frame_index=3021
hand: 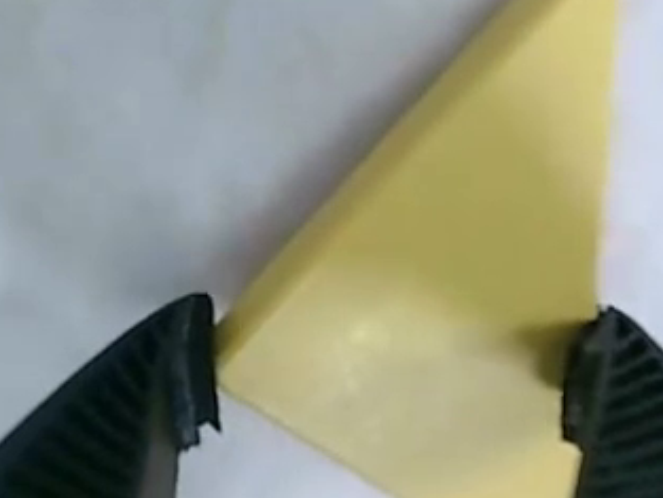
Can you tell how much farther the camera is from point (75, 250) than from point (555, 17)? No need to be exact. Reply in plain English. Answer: 25mm farther.
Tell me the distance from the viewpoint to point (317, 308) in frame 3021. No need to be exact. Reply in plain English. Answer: 115mm from the camera.
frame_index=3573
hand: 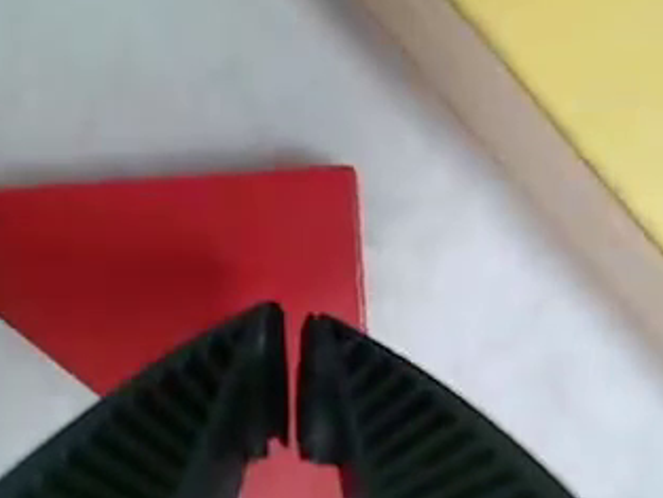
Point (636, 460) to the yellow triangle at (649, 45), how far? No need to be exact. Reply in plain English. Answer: It's about 69mm.
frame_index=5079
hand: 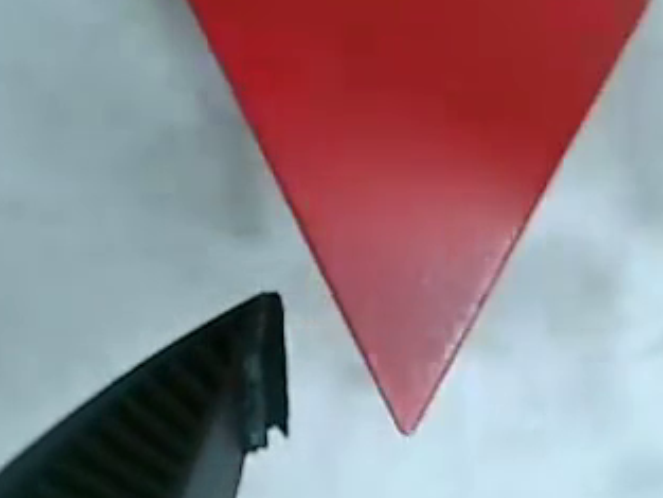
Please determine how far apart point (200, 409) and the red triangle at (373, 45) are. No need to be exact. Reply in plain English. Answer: The distance is about 48mm.
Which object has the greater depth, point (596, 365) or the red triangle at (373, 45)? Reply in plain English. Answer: I'd go with point (596, 365).
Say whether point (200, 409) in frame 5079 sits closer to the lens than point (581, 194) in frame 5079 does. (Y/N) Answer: Y
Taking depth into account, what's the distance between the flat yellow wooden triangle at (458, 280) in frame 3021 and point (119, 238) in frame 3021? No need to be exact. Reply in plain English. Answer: Just about 43mm.
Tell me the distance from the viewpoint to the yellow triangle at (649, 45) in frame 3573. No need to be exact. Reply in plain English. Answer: Roughly 147mm.
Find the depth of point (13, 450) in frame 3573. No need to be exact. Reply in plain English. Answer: That's 147mm.
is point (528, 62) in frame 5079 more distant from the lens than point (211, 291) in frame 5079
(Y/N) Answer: N
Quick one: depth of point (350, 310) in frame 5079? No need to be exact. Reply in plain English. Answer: Point (350, 310) in frame 5079 sits about 127mm away.
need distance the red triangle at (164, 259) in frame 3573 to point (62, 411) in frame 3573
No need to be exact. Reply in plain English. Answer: Roughly 28mm in a straight line.
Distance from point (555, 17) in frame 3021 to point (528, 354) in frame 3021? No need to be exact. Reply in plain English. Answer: Roughly 43mm.
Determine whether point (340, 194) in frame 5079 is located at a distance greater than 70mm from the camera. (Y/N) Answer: Y
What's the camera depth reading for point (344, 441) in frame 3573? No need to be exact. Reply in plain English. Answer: That's 107mm.
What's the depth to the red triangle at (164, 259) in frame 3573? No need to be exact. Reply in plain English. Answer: It's roughly 142mm from the lens.
